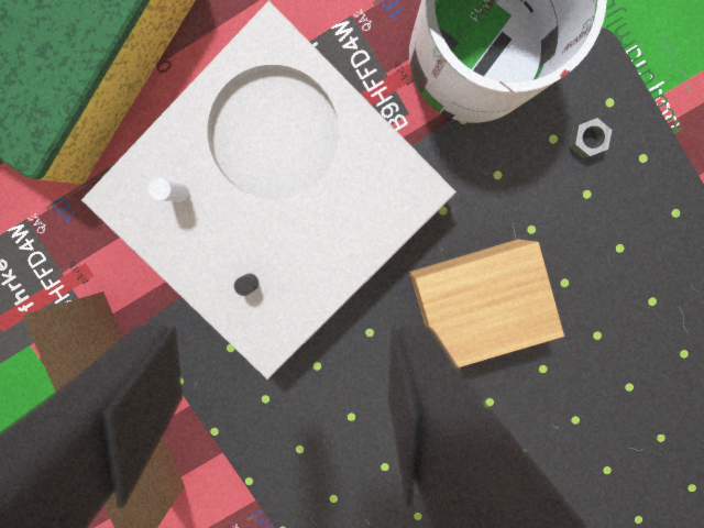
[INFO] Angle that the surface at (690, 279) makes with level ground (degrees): 0
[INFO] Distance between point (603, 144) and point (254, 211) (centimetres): 13.6
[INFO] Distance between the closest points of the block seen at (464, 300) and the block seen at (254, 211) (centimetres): 1.2
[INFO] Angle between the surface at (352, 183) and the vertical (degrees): 90
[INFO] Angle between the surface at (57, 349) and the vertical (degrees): 0
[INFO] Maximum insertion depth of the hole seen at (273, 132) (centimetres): 0.5
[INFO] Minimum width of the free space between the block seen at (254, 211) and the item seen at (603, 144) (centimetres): 5.2
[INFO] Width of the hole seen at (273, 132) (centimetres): 4.7
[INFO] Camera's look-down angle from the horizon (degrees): 85
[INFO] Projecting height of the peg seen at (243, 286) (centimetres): 1.0
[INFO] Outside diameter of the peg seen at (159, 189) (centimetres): 0.7
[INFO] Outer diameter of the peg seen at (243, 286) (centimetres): 0.7
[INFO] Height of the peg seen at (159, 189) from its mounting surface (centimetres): 1.9
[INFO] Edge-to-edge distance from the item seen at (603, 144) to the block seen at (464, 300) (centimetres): 4.1
